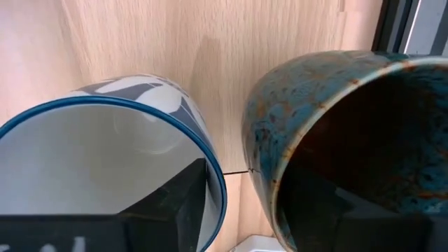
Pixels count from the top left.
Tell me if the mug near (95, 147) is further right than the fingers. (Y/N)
N.
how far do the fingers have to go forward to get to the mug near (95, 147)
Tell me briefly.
0.026 m in the pointing direction.
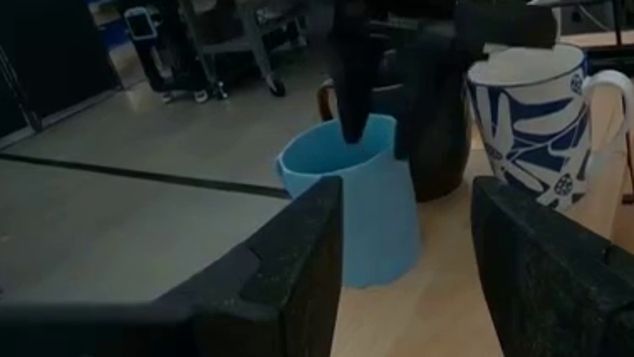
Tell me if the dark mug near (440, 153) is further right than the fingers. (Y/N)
Y.
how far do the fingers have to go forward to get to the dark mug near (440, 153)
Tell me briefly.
0.301 m in the pointing direction.
